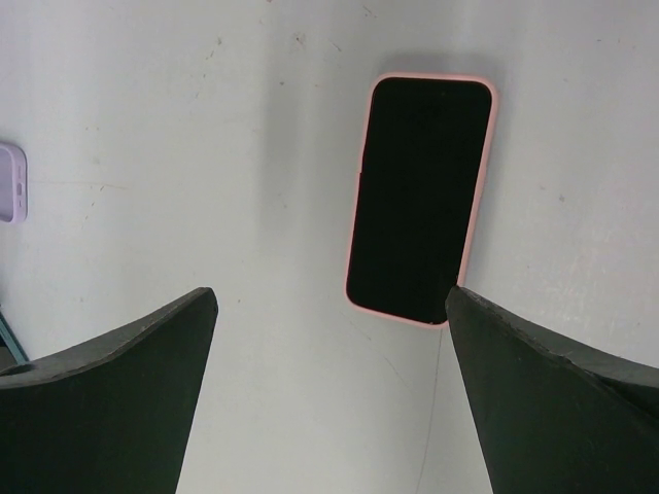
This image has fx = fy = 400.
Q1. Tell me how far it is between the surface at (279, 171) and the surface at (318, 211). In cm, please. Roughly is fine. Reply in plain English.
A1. The 3D distance between the surface at (279, 171) and the surface at (318, 211) comes to 4 centimeters.

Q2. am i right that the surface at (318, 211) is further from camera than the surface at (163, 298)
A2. No

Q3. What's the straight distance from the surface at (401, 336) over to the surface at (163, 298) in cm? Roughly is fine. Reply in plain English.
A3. In the real scene, the surface at (401, 336) and the surface at (163, 298) are separated by 21 centimeters, point to point.

